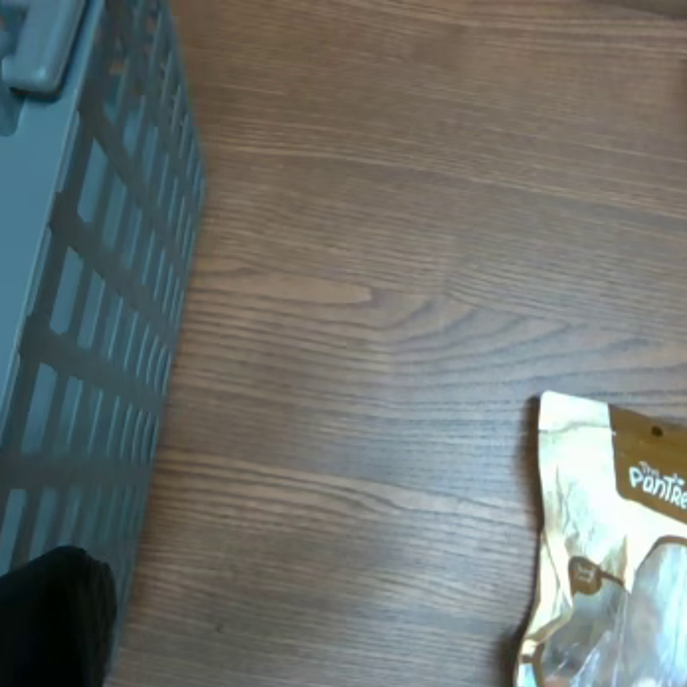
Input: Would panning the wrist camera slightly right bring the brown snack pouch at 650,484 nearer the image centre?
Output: yes
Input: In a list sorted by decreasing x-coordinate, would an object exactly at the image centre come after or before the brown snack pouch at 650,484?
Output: after
